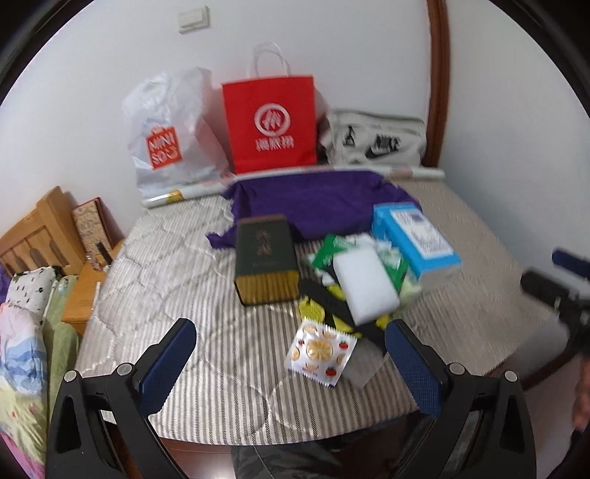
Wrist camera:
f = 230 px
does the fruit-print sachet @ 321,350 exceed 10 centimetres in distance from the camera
yes

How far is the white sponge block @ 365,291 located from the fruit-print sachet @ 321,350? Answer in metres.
0.080 metres

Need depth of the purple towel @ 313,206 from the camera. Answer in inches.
18.4 inches

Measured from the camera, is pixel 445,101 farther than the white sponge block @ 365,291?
yes

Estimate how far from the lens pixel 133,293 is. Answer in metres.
0.319 metres

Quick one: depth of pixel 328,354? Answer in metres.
0.225 metres

